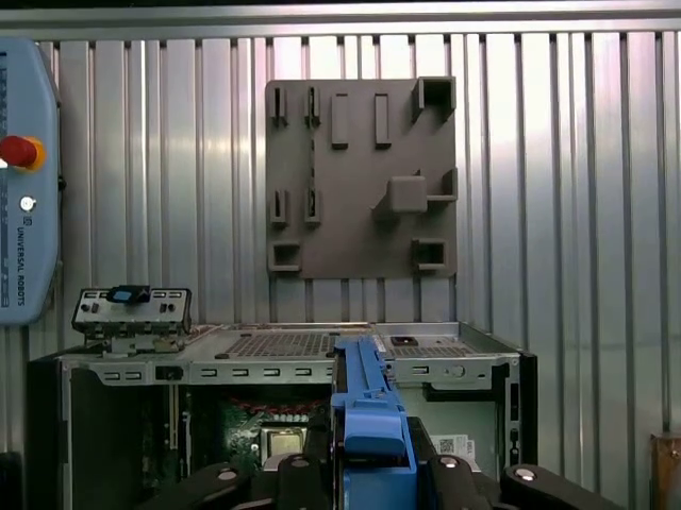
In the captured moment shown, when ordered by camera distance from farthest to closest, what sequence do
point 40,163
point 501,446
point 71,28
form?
point 71,28 → point 40,163 → point 501,446

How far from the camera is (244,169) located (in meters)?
0.464

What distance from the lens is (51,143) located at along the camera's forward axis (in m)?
0.421

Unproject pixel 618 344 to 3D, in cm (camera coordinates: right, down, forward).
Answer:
(31.2, 9.5, 46.8)

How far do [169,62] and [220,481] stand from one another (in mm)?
483

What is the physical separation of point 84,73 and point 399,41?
35.2 centimetres

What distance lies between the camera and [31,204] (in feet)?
1.374

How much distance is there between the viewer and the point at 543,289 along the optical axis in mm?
467

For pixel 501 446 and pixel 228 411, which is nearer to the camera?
pixel 501 446

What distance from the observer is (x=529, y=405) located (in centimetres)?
29.7

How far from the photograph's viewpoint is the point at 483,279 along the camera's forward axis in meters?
0.467

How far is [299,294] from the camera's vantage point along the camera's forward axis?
46.3 cm

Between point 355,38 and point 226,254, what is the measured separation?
11.01 inches

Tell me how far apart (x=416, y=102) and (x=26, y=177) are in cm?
40.4

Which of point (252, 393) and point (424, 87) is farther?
point (424, 87)

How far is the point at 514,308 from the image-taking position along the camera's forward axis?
0.467 m

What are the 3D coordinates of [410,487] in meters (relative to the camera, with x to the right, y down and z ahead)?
(0.019, 0.063, 0.115)

